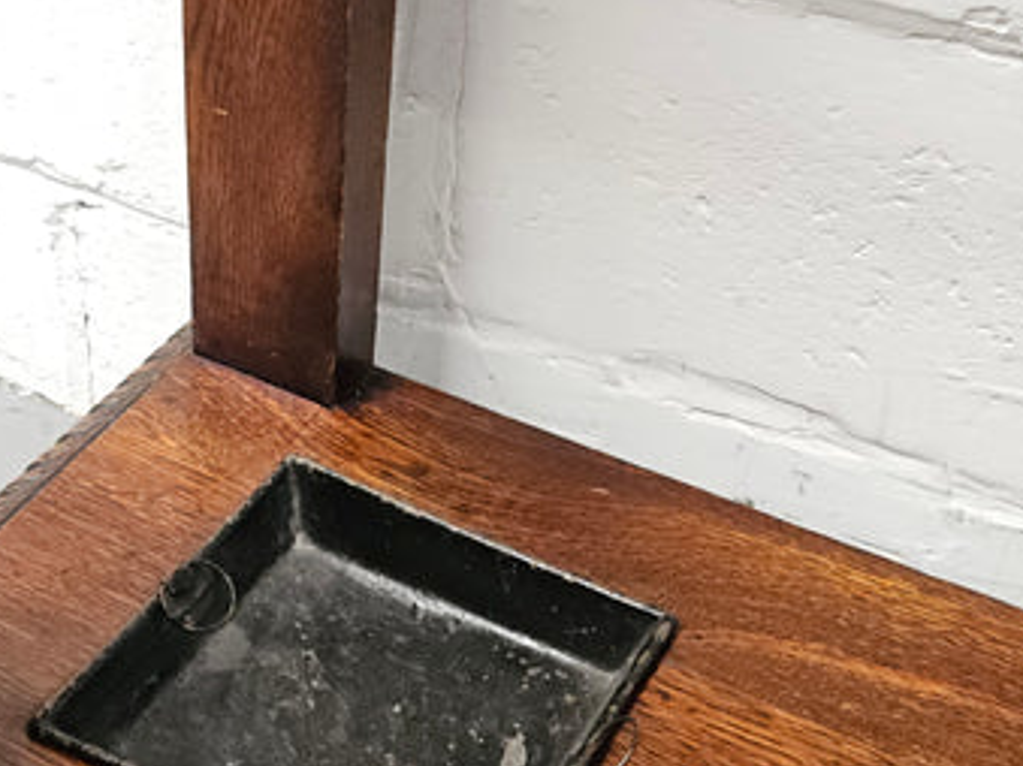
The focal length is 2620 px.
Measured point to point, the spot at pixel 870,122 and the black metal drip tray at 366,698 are 26.6 cm apart.
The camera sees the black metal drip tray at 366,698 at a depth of 91.6 cm.
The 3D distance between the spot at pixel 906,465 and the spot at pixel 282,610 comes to 24.7 cm.
